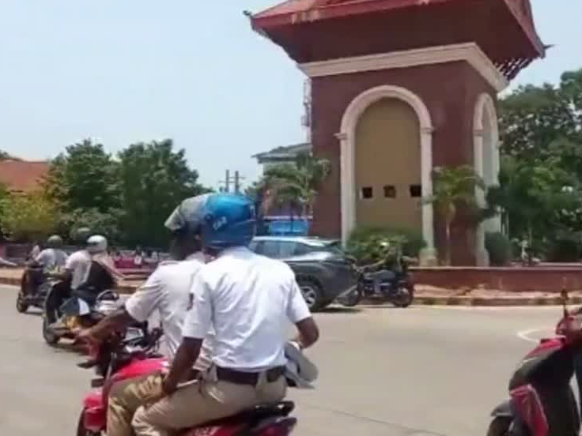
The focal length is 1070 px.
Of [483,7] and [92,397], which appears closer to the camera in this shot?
[92,397]

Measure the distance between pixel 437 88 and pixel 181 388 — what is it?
27.0 m

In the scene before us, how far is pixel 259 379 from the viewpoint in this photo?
4.34m

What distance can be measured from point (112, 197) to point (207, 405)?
1984 inches

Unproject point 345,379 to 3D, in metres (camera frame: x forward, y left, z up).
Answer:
(11.25, -0.58, -1.70)

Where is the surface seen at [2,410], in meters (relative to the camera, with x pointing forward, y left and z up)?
(9.29, 2.51, -1.68)

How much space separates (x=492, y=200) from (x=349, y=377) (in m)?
20.5

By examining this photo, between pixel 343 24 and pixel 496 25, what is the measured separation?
4.44 m

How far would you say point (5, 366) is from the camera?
492 inches

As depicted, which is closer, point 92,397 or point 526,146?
point 92,397

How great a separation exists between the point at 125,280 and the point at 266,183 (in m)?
7.03

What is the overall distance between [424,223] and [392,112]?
3.53 m

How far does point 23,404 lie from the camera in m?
9.60

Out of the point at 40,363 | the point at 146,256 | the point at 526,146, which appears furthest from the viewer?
the point at 526,146

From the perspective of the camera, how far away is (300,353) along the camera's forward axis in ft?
15.5

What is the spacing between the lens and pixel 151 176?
167 ft

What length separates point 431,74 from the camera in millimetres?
30736

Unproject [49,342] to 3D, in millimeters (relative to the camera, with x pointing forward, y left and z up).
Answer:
(14914, 3374, -1739)

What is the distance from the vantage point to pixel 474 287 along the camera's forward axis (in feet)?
86.1

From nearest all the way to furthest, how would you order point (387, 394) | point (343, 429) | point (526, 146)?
point (343, 429) → point (387, 394) → point (526, 146)

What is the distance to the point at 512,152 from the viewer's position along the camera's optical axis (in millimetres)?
56662

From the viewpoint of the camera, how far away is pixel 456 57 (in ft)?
99.4

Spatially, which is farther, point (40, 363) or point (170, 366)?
point (40, 363)
